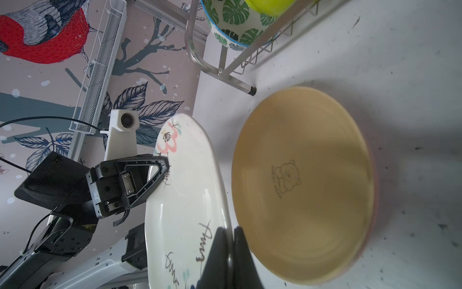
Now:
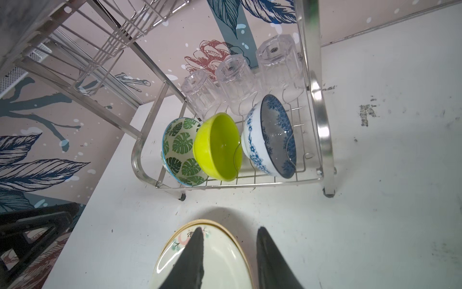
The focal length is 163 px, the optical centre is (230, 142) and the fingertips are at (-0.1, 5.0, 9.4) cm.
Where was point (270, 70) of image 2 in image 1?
out of view
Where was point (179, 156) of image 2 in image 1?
[234, 28]
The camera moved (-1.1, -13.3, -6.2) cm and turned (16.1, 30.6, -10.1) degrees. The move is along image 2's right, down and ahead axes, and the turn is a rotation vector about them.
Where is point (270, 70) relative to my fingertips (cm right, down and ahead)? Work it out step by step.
Match in image 1: out of view, so can't triangulate
Estimated depth ~ 28.4 cm
Right of the camera ~ 7.0 cm
Down from the camera ~ -11.7 cm
From the fingertips = (right, down, depth) - fingertips = (7.0, -11.7, 28.4) - (-0.1, 5.0, 9.4) = (7.1, -16.7, 19.0) cm
If I closed now, would that point be between the fingertips? no
